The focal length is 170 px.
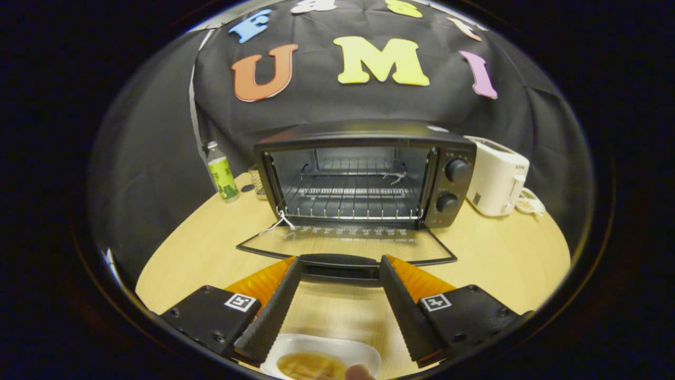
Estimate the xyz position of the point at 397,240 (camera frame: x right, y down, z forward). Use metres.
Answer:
(0.096, 0.096, 0.273)

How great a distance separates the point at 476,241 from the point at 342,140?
305 millimetres

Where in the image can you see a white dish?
(323, 347)

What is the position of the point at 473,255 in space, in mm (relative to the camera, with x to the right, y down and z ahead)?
(219, 120, 197)

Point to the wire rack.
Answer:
(350, 203)

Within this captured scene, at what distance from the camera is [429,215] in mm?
256

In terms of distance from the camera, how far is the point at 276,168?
0.278m

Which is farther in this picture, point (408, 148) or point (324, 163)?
point (324, 163)

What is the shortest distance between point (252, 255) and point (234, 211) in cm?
21.6

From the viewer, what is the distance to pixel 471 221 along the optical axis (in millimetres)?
280

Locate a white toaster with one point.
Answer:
(495, 182)

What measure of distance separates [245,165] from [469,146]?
79.8 cm

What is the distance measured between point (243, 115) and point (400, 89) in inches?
25.04

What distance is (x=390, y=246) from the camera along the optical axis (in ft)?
0.860

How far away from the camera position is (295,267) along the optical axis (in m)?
0.124

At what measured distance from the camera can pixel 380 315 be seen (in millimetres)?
144

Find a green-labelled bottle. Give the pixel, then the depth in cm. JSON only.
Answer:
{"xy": [221, 174], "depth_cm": 39.8}

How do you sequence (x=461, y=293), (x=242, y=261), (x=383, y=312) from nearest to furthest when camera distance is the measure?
(x=461, y=293) < (x=383, y=312) < (x=242, y=261)

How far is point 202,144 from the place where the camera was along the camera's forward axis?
1.965ft

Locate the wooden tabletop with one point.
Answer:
(200, 253)

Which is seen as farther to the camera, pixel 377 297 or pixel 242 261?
pixel 242 261

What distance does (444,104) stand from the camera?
47.5 cm

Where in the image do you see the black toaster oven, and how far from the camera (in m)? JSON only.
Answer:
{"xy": [364, 174], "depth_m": 0.453}
